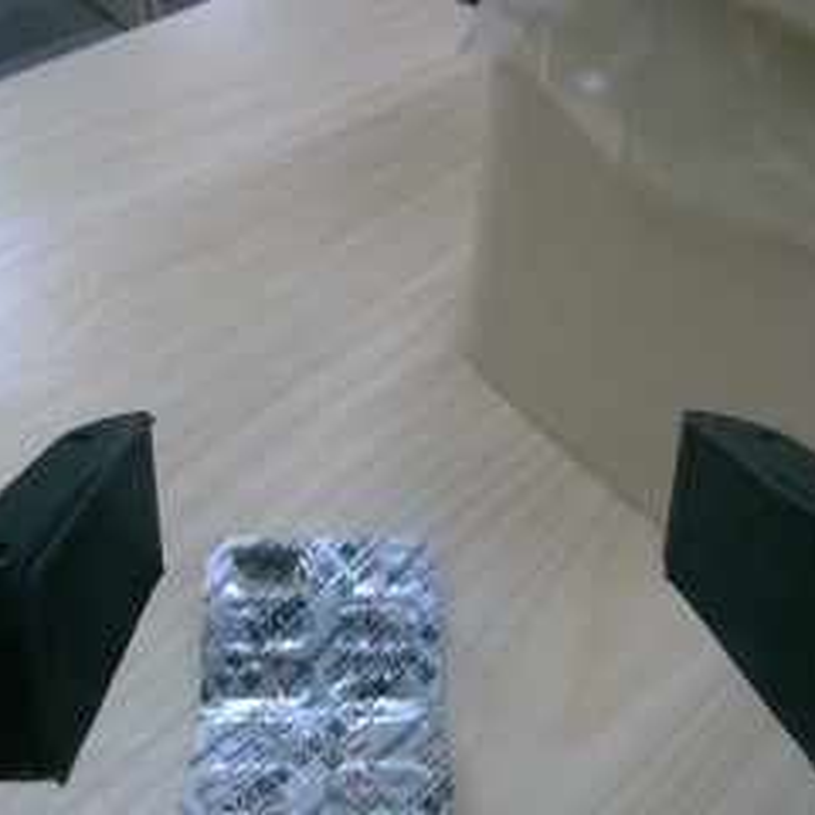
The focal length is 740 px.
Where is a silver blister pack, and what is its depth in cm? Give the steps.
Pixel: (320, 714)
Endpoints: (202, 675), (439, 675)
Span in the image = 439 - 202 = 237 px
Real span ~ 5.6 cm
Depth = focal length * real span / span in the image = 740 * 5.6 / 237 = 17.5 cm
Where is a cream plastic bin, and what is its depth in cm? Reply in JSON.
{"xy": [775, 229], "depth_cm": 12.4}
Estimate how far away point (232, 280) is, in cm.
26.2
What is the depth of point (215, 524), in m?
0.206
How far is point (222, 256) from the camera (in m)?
0.269
